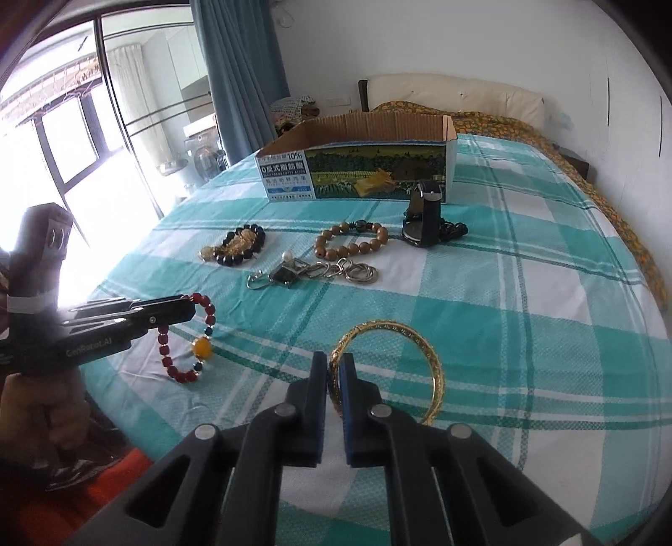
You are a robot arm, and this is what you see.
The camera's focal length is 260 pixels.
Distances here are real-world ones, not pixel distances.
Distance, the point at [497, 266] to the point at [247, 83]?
Just about 207.8 centimetres.

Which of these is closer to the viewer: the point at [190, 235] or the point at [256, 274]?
The nearer one is the point at [256, 274].

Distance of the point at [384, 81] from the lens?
Roughly 167.7 centimetres from the viewpoint.

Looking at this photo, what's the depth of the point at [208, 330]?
The depth is 20.8 centimetres.

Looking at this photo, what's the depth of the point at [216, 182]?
55.4 centimetres from the camera.

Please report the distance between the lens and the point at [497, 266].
It's roughly 20.7 centimetres from the lens.

